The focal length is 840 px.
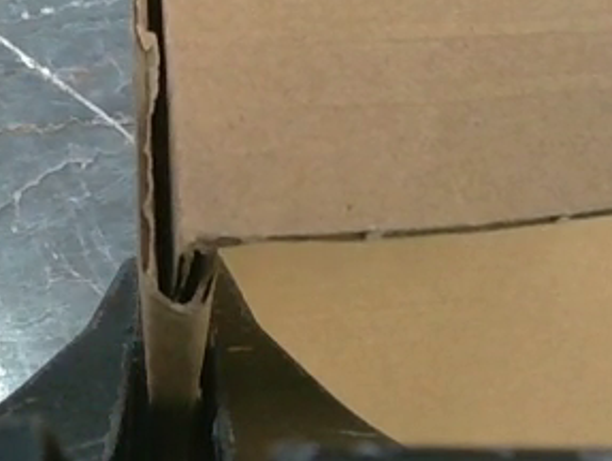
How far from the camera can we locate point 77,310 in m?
0.245

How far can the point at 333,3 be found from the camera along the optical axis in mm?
101

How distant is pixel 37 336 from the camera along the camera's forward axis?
0.793 feet

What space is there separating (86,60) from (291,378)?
0.609 ft

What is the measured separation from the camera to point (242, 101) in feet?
0.301

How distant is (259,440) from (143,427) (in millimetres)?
11

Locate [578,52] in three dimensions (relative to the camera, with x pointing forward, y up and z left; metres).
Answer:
(0.102, 0.021, -0.032)

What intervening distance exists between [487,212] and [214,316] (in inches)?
1.62

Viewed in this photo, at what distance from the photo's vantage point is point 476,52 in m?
0.100

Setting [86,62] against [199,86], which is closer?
[199,86]

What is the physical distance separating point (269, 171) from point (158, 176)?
0.052 feet

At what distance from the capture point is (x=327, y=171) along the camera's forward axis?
8.8 centimetres

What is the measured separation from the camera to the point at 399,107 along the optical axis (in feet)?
0.308

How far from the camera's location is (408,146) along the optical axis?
0.091m

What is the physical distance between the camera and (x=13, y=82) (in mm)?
248

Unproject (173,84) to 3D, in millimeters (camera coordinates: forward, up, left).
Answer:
(92, 16, 15)

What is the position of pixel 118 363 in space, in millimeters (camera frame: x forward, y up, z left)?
(96, -15, 22)

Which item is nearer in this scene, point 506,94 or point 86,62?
point 506,94
